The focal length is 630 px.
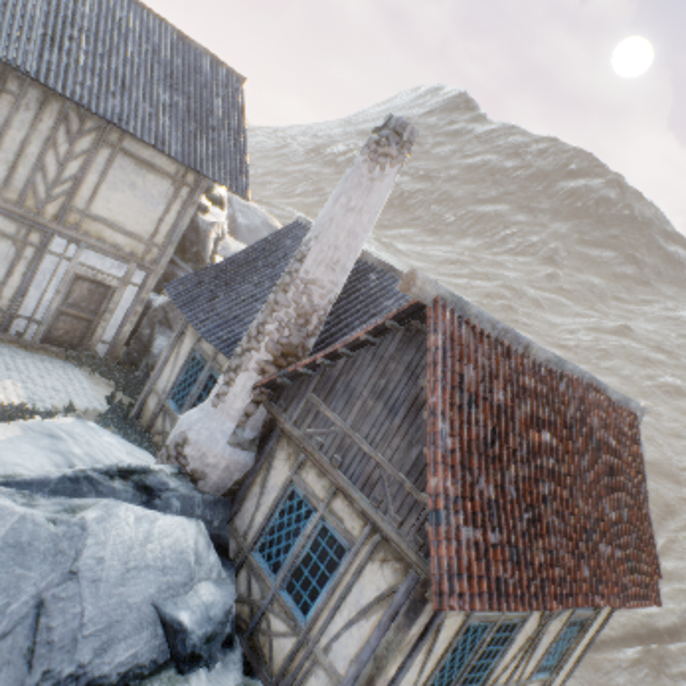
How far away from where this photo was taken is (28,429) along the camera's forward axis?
11382mm

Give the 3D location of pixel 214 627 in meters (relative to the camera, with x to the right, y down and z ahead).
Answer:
(-1.76, 3.88, 8.60)

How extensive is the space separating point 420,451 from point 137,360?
479 inches

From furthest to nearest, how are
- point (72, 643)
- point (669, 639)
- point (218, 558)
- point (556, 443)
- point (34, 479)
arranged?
point (669, 639) > point (556, 443) > point (218, 558) > point (34, 479) > point (72, 643)

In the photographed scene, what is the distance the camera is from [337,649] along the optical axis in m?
8.31

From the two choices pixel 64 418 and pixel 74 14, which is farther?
pixel 74 14

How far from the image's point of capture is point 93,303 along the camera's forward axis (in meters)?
16.3

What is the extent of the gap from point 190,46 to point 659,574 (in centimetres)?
1721

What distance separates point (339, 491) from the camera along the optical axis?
29.7 feet

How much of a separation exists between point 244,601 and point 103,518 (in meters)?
2.89

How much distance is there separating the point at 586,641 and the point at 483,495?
5.79 meters

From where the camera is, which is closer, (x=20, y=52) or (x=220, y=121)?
(x=20, y=52)

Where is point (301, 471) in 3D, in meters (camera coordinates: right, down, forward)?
(-0.65, 1.97, 9.66)

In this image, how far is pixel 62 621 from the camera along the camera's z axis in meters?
6.91

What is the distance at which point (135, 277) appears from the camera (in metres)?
16.6

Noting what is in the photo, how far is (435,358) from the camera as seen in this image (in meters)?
8.05

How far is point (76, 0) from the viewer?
14681mm

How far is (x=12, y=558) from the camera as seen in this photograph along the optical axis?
6.79 m

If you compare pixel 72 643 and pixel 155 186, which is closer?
pixel 72 643

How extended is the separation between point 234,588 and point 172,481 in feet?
6.12

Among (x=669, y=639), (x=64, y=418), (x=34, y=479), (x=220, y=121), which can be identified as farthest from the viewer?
(x=669, y=639)

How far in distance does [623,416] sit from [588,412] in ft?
6.29

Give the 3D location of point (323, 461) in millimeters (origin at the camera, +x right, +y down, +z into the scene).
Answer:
(-296, 1713, 9127)
